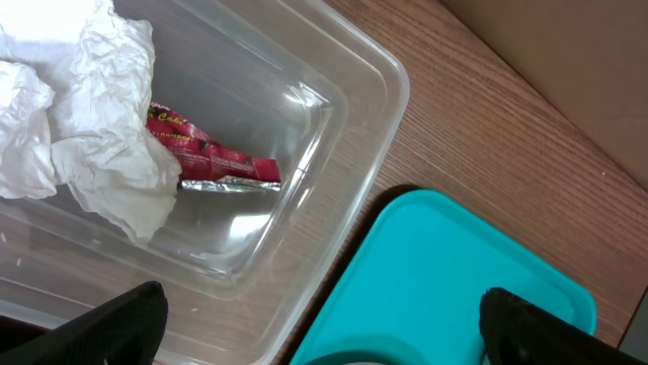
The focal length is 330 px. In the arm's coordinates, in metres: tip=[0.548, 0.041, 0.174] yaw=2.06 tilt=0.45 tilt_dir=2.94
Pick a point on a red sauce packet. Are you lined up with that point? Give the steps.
Red sauce packet: at (219, 168)
Spot straight below the gripper: (259, 202)
Gap right in the image ≈ -0.030 m
Gap up in the image ≈ 0.029 m
Image right, in the arm's axes = (cos(yaw), sin(yaw)) = (cos(2.06), sin(2.06)) = (-0.470, 0.883)
Image up, in the arm's axes = (-sin(yaw), cos(yaw)) = (-0.883, -0.470)
Move = gap right · image right + gap up · image up = -0.030 · (-0.470, 0.883) + 0.029 · (-0.883, -0.470) = (-0.012, -0.040) m
New position = tip + move = (0.548, 0.041) + (-0.012, -0.040) = (0.536, 0.001) m
Distance to move = √((-0.012)² + (-0.040)²) = 0.042 m
Lined up (within 0.02 m)? 0.042 ≥ 0.02, so no
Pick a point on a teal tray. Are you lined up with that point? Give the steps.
Teal tray: at (397, 318)
Spot straight below the gripper: (259, 202)
Gap right in the image ≈ 0.126 m
Gap up in the image ≈ -0.117 m
Image right, in the arm's axes = (cos(yaw), sin(yaw)) = (cos(2.06), sin(2.06)) = (-0.470, 0.883)
Image up, in the arm's axes = (-sin(yaw), cos(yaw)) = (-0.883, -0.470)
Move = gap right · image right + gap up · image up = 0.126 · (-0.470, 0.883) + (-0.117) · (-0.883, -0.470) = (0.044, 0.166) m
New position = tip + move = (0.548, 0.041) + (0.044, 0.166) = (0.592, 0.207) m
Distance to move = √(0.044² + 0.166²) = 0.172 m
Lined up (within 0.02 m)? 0.172 ≥ 0.02, so no
